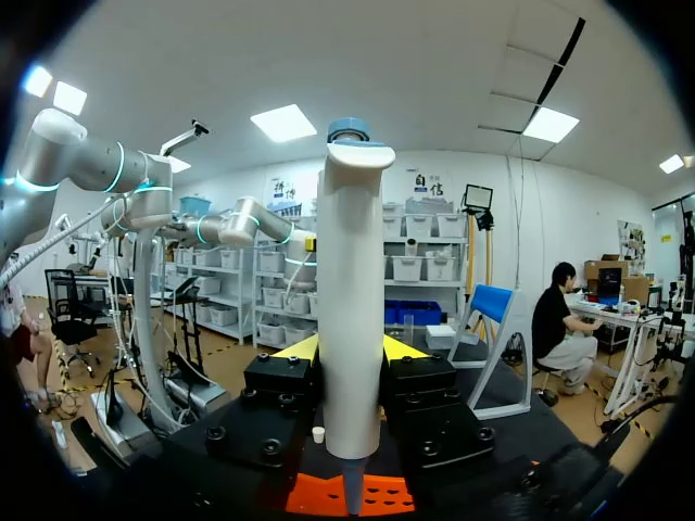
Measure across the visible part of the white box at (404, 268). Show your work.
Actual size ≈ 25.4 cm
Opposite edges: (393, 268), (420, 268)
Apparent size = 420 - 393 = 27 px
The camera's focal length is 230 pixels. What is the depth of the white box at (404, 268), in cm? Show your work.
Depth = focal length · actual size / apparent size = 230 · 25.4 / 27 = 216.4 cm
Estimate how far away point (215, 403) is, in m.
0.851
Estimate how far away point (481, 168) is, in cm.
251.0
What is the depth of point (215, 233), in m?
0.781
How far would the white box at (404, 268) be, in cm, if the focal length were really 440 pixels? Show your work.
Depth = focal length · actual size / apparent size = 440 · 25.4 / 27 = 413.9 cm
